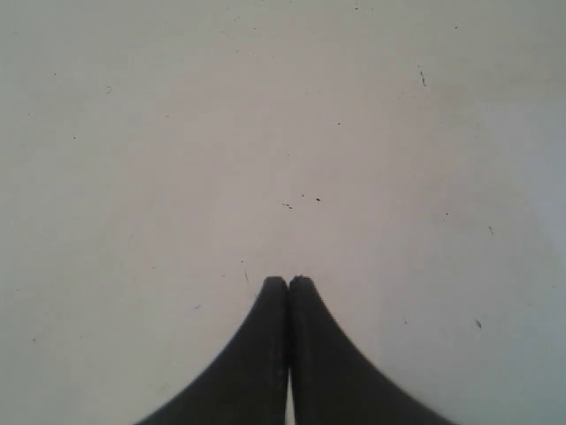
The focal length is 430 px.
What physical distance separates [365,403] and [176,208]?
27.0 centimetres

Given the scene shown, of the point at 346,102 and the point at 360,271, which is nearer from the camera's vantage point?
the point at 360,271

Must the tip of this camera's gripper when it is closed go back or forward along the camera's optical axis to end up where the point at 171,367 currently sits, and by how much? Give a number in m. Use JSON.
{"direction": "forward", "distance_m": 0.114}

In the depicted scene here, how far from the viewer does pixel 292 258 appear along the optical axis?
28.1 centimetres

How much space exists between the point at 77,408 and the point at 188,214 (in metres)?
0.14

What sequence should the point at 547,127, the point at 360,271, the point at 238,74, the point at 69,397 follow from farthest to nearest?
1. the point at 238,74
2. the point at 547,127
3. the point at 360,271
4. the point at 69,397

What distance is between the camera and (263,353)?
0.08m

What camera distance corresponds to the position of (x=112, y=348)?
0.793 ft

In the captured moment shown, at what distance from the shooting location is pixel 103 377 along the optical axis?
232 millimetres

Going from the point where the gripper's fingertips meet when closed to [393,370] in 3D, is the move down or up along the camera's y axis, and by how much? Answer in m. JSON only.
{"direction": "down", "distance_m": 0.060}

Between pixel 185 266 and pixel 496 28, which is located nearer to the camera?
pixel 185 266

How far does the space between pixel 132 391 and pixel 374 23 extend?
493mm

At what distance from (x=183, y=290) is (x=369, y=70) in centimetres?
30.9

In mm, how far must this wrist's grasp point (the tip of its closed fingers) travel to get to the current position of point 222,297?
150

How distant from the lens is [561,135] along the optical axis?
0.36m

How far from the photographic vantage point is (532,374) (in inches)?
8.74

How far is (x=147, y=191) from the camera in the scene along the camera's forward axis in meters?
0.33

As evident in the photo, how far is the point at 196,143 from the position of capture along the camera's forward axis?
1.223ft

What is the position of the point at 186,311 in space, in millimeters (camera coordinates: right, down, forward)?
(-56, 69, 256)

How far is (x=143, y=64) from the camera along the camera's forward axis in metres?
0.48

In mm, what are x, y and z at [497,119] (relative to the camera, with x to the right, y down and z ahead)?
(188, -64, 383)

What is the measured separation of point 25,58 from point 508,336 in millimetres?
537

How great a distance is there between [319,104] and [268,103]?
0.05m

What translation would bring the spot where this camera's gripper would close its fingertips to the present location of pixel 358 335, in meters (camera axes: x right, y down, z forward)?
(0.041, 0.047, 0.122)

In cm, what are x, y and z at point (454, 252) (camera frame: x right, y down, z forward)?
(11.1, 3.8, 28.1)

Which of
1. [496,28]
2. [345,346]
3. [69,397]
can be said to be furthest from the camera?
[496,28]

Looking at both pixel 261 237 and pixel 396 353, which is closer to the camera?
pixel 396 353
